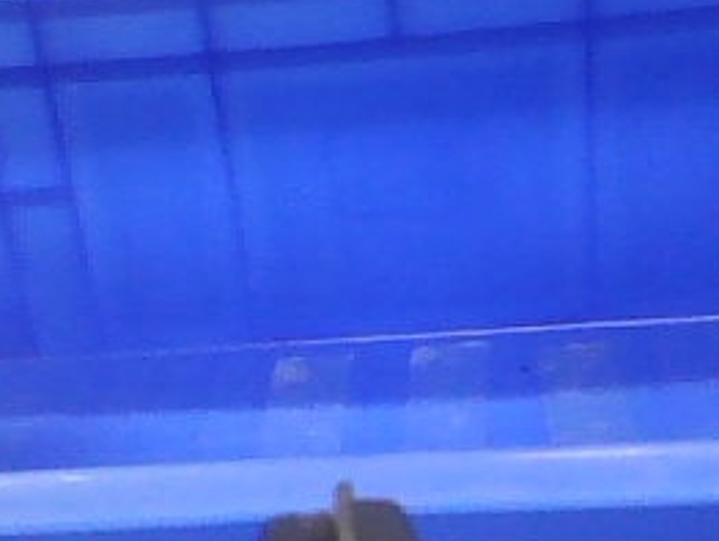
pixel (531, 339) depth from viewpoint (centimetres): 52.9
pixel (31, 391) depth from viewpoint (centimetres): 53.4
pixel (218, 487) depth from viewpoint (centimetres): 20.9
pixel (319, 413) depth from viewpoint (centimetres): 50.1
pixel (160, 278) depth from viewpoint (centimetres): 53.4
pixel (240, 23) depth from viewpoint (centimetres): 48.5
